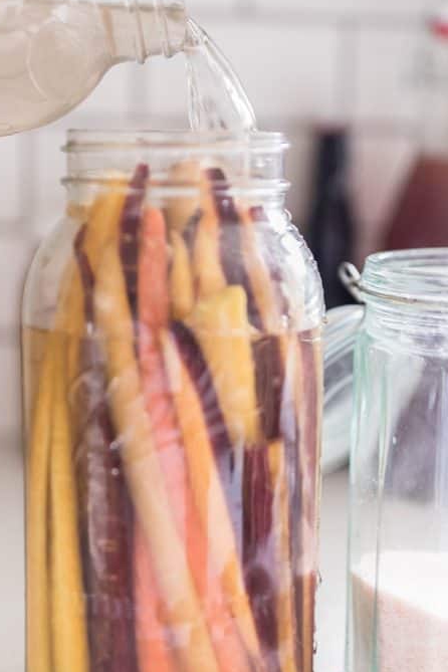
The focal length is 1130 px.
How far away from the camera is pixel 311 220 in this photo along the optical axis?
97 centimetres

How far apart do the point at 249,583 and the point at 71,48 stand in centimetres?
23

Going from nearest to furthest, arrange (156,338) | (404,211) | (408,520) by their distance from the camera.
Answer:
(156,338)
(408,520)
(404,211)

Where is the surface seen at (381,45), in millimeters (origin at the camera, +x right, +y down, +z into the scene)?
(136, -251, 967)

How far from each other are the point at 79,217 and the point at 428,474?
0.19 m

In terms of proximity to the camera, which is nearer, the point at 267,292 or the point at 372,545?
the point at 267,292

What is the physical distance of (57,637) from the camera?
44cm

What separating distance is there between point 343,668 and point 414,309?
0.59 feet

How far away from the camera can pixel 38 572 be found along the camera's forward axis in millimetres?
453

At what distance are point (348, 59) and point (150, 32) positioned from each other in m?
0.53

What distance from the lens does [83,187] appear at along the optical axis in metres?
0.44

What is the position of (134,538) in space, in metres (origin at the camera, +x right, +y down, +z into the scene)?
(-0.03, 0.08, 0.43)

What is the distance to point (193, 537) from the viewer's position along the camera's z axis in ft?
1.40

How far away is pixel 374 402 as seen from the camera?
1.67 feet

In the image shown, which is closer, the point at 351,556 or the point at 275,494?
the point at 275,494

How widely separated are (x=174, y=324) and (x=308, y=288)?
64 millimetres

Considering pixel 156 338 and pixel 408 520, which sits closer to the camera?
pixel 156 338

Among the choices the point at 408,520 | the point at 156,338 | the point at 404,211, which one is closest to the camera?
the point at 156,338

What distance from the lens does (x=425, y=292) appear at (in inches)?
18.7

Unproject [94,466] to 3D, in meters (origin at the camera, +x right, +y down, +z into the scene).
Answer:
(-0.05, 0.05, 0.43)

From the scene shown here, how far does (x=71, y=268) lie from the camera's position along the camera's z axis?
1.41 ft

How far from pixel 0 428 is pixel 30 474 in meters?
0.54

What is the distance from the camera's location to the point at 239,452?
0.43m
